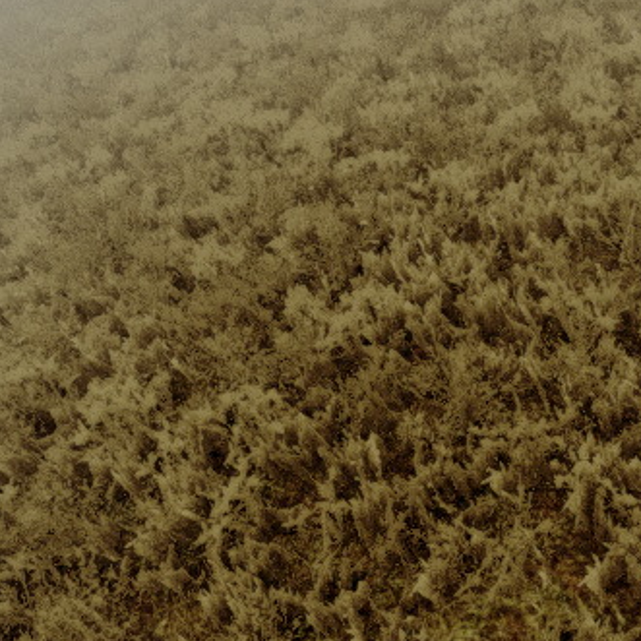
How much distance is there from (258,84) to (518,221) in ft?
15.2

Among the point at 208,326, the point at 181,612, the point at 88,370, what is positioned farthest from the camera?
the point at 88,370

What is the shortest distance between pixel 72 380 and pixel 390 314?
9.01ft

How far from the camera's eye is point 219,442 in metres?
4.59

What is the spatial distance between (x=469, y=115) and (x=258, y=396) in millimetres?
3830

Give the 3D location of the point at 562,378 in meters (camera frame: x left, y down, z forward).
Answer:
(-1.53, 0.34, 3.96)

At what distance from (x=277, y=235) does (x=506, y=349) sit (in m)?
2.83

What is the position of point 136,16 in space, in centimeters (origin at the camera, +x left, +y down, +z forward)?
(394, -655, 1267)

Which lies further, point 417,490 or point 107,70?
point 107,70

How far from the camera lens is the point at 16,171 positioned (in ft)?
30.2

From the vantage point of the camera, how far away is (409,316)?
4.49m

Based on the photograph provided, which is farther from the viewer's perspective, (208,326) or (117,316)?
(117,316)

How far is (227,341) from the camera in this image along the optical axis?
4.88 metres

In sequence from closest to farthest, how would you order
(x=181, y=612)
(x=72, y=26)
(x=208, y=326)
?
1. (x=181, y=612)
2. (x=208, y=326)
3. (x=72, y=26)

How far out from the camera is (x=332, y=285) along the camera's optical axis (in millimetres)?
5171

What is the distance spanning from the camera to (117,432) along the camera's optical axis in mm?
4795

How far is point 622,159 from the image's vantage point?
5.35m

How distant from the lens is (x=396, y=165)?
19.8 feet

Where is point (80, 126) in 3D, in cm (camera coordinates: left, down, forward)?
(391, -320, 985)

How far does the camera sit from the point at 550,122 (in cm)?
596

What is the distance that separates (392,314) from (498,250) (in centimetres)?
115

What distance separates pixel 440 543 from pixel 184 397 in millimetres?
2483

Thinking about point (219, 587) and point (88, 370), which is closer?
point (219, 587)
